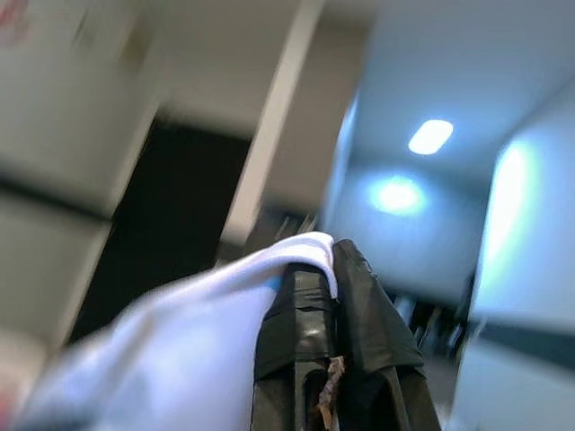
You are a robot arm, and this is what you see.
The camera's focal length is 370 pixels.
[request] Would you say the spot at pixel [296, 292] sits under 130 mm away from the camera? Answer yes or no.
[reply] yes
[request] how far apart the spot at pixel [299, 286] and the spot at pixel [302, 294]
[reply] 0.3 cm
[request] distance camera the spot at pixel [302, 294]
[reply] 7.5 cm
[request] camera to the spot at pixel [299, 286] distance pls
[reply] 7.8 cm
